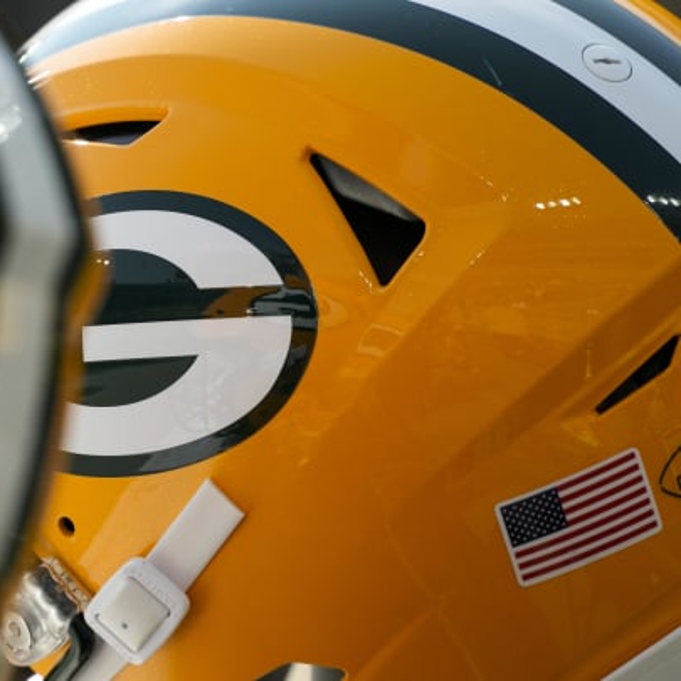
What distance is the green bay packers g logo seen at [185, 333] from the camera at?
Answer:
About 91.5 cm.
